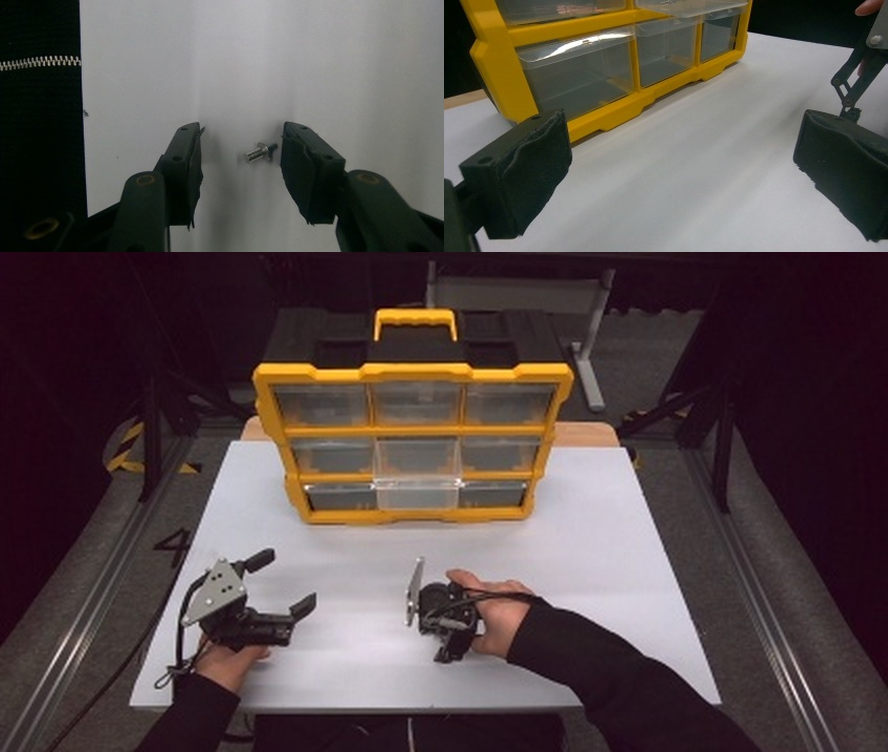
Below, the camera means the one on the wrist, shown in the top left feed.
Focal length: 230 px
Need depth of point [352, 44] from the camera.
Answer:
Maybe 10.1 centimeters.
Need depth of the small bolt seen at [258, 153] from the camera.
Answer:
Maybe 10.9 centimeters.
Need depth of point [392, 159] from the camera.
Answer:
Maybe 10.5 centimeters.
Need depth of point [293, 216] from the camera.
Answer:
Maybe 11.3 centimeters.
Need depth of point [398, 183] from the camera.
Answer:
Maybe 10.6 centimeters.
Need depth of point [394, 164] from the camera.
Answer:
Maybe 10.5 centimeters.
